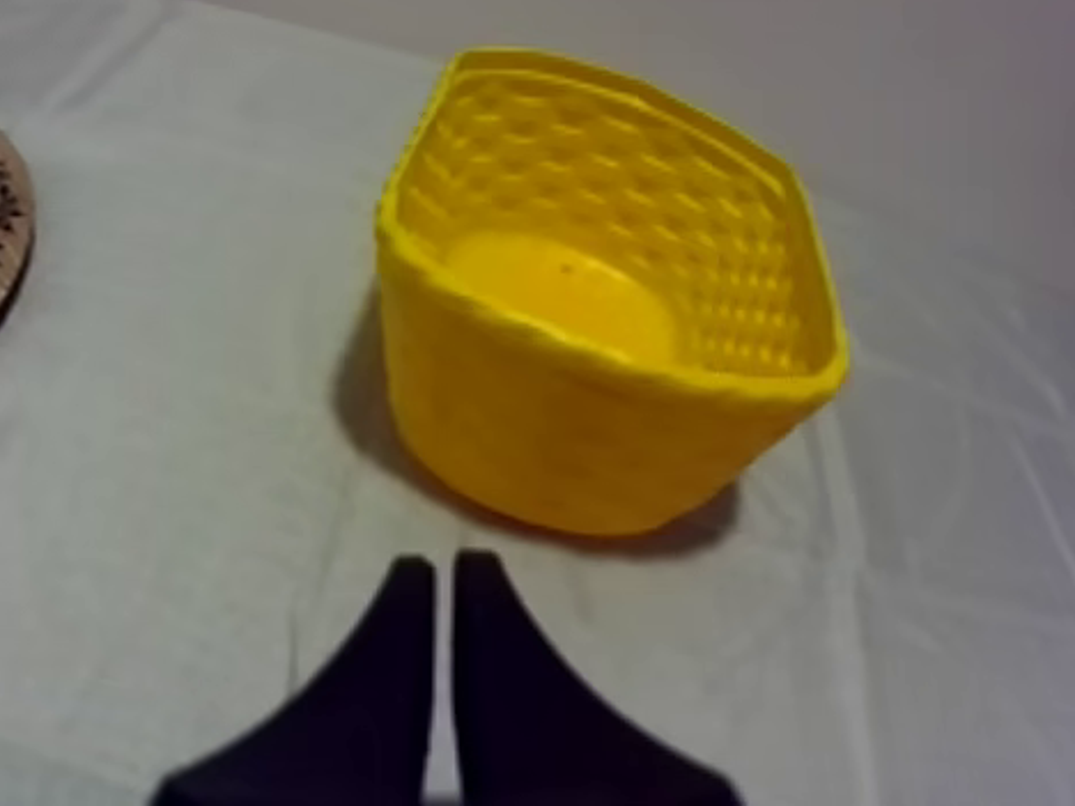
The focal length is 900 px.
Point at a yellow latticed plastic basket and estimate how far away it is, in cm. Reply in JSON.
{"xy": [612, 315], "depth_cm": 45.9}
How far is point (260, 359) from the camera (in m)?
0.373
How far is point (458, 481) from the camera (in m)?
0.341
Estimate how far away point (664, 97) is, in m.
0.430
